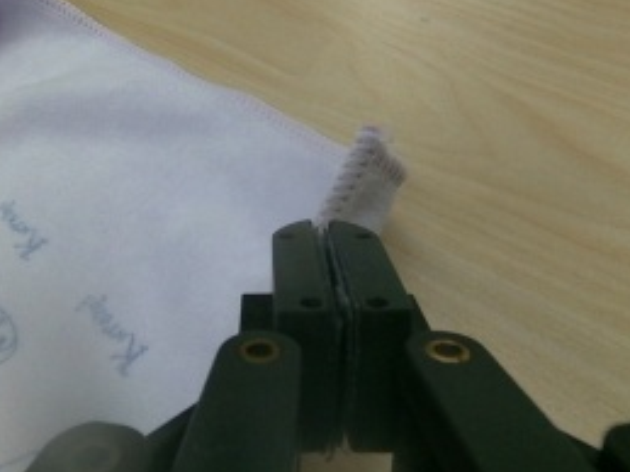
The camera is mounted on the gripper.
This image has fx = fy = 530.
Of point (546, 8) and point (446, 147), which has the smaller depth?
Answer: point (446, 147)
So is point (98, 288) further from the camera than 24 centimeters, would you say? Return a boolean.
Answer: false
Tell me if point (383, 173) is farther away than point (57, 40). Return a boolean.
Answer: false
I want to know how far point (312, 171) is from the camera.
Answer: 14.2 centimeters
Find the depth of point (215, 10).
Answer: 21.7 centimeters
